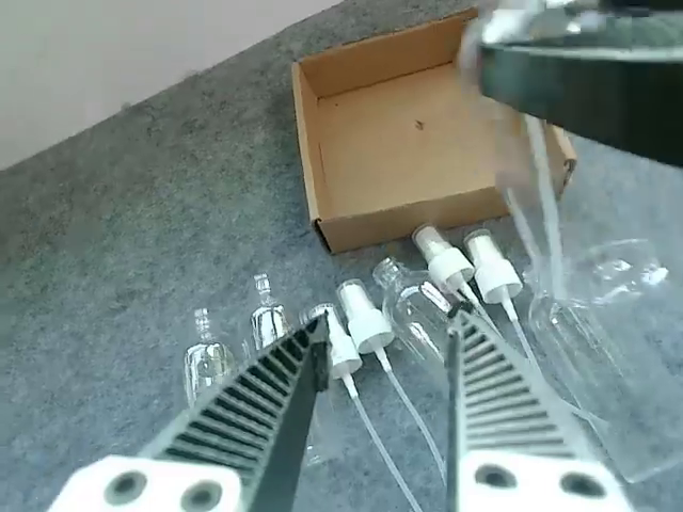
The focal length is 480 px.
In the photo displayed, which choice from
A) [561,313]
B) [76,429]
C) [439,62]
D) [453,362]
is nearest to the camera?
[453,362]

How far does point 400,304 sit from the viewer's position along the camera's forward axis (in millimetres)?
294

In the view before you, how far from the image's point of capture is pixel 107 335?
1.080ft

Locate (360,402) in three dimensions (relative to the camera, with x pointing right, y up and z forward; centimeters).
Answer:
(1.1, -8.3, 27.1)

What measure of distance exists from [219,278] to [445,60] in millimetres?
239

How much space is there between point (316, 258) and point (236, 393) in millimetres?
225

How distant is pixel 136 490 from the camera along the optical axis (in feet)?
0.244

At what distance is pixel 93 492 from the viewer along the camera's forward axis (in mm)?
72

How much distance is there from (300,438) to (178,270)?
0.260 metres

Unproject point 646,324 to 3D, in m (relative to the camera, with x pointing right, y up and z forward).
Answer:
(0.164, -0.038, 0.259)

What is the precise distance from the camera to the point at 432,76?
379 mm

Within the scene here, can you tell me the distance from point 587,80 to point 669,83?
1.6 cm

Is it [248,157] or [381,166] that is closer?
[381,166]

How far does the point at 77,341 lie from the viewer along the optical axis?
332 mm

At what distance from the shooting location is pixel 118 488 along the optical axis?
75 mm

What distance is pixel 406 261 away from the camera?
30.8 centimetres

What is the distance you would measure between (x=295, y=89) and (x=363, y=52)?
61mm

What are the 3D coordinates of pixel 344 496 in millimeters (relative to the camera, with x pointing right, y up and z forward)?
(2, -125, 250)

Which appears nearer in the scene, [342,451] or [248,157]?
[342,451]

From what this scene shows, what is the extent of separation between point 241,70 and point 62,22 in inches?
5.61

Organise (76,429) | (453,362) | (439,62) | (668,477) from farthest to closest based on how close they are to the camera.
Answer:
(439,62)
(76,429)
(668,477)
(453,362)

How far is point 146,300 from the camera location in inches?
13.24

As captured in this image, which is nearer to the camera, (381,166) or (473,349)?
(473,349)
